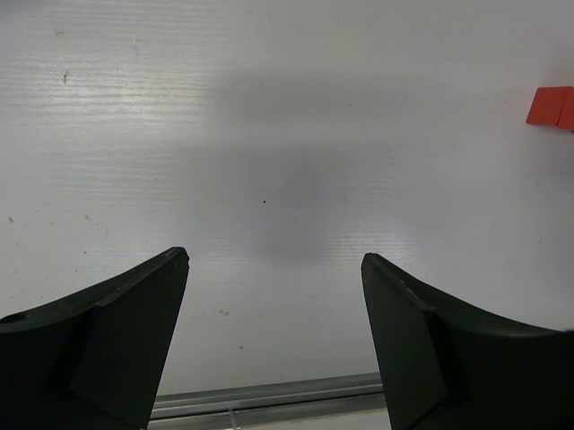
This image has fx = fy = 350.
The red-orange block at pixel (x=544, y=111) has a width of 23 millimeters.
